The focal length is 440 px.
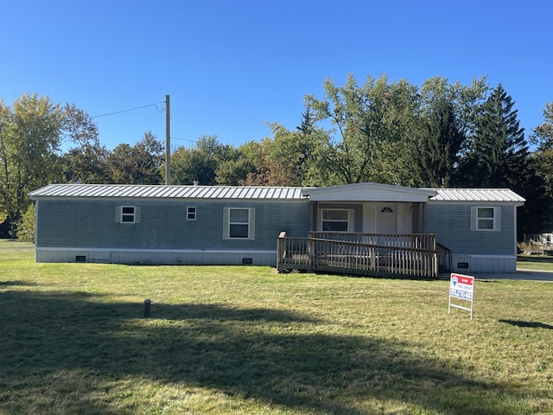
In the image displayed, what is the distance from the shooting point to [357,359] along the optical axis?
4891mm

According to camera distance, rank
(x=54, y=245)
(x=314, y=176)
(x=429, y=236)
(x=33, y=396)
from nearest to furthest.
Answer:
1. (x=33, y=396)
2. (x=429, y=236)
3. (x=54, y=245)
4. (x=314, y=176)

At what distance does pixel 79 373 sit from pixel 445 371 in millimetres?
3735

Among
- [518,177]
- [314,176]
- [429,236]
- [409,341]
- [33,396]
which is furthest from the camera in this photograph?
[314,176]

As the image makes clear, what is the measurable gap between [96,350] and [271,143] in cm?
3093

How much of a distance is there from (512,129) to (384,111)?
803cm

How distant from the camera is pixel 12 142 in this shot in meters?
35.8

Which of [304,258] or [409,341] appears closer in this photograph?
[409,341]

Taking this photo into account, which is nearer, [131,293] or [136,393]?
[136,393]

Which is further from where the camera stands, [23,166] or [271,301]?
[23,166]

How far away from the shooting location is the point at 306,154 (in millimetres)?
32594

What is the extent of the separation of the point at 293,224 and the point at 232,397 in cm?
1238

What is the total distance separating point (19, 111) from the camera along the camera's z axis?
3600cm

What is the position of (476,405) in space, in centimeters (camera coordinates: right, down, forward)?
(170, 168, 371)

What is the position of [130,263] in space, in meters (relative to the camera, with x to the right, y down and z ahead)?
(-5.33, 2.04, 16.02)

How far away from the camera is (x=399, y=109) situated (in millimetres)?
31125

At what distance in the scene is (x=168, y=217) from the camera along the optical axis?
53.8ft

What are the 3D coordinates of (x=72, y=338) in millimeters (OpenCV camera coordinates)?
(-2634, 1687, 5641)

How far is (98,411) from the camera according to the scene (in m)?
3.54

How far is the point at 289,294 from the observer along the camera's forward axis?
9.20m

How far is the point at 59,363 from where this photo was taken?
4.67 meters

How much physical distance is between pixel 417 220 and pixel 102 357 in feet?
41.0

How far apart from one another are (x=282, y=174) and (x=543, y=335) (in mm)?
30614
